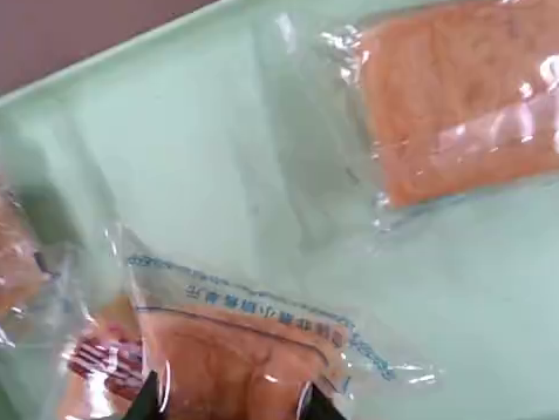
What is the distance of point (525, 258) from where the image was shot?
230 millimetres

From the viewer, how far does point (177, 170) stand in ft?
0.777

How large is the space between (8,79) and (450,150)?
21.9 centimetres

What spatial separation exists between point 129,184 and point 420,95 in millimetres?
150

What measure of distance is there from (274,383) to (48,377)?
20.9 centimetres

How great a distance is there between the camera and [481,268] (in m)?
0.234

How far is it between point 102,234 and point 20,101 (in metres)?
0.079

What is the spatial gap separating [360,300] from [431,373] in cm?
5.9

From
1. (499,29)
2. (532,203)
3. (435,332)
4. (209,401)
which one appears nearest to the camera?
(209,401)

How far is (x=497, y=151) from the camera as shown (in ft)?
0.575

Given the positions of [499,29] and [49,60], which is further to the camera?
[49,60]

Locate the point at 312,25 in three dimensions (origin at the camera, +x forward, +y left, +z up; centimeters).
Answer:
(21.6, -1.5, 8.5)

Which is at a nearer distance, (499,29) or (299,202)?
(499,29)

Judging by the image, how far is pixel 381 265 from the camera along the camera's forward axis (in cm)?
23.8

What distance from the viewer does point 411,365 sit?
9.80 inches

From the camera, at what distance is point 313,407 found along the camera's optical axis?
121 millimetres

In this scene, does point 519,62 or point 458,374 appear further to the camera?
point 458,374

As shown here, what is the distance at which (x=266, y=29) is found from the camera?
218 mm

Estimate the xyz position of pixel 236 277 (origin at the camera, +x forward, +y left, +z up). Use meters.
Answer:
(0.247, 0.024, -0.037)

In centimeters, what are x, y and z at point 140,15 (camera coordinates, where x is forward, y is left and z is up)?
(22.3, 6.7, 9.3)

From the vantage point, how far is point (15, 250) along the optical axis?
0.222 metres

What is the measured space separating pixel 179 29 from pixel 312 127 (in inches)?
3.06

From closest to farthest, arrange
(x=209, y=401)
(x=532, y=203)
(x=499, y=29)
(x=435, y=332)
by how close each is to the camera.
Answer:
1. (x=209, y=401)
2. (x=499, y=29)
3. (x=532, y=203)
4. (x=435, y=332)
